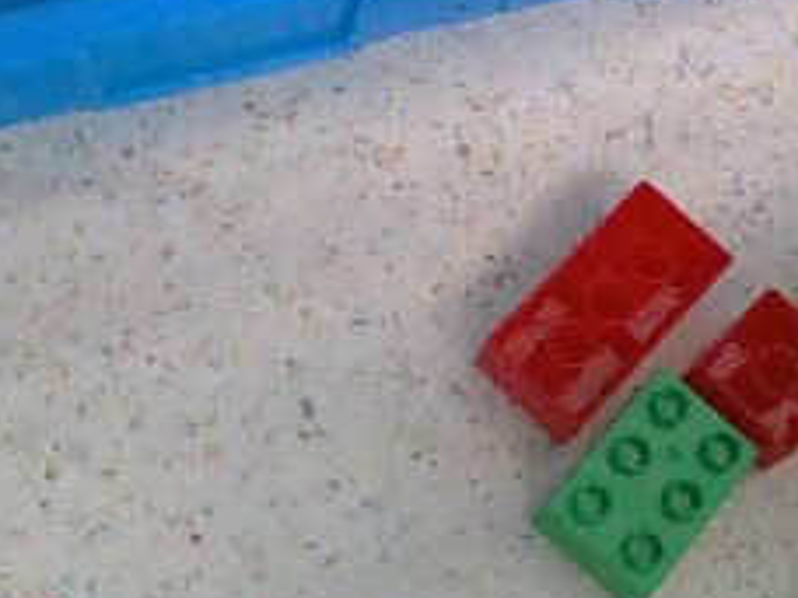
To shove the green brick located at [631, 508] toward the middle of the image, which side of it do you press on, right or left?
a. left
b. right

b

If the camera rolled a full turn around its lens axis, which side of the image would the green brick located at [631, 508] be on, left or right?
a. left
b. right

b

